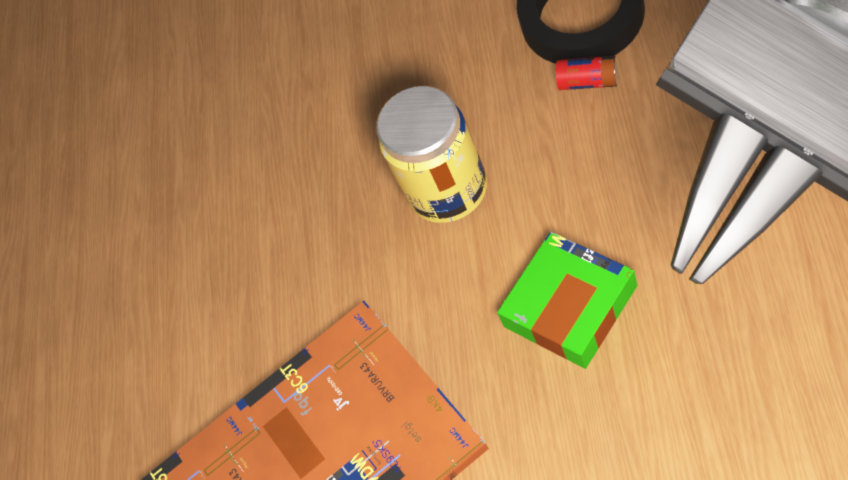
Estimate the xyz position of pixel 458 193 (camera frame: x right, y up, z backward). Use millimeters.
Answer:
(28, 38, -961)

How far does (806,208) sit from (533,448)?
283 mm

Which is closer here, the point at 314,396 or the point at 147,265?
the point at 314,396

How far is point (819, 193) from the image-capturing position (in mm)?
926

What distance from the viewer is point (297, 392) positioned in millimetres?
943

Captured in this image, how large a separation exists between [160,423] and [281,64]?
36.0 centimetres

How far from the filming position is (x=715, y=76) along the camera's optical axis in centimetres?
59.9

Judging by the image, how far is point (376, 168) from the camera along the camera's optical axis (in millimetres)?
1043

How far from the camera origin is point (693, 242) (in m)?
0.606

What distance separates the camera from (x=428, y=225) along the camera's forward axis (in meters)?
1.002

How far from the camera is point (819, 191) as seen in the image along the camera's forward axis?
92.7cm

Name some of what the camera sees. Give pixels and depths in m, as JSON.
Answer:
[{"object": "battery", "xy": [586, 73], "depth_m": 1.006}]

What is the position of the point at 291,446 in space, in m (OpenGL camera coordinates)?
(-0.103, -0.160, -0.922)

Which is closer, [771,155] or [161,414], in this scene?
[771,155]

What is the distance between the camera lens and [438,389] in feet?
2.998

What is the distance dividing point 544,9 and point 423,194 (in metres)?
0.240

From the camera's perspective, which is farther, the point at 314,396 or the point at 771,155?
the point at 314,396

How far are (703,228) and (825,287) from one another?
327mm
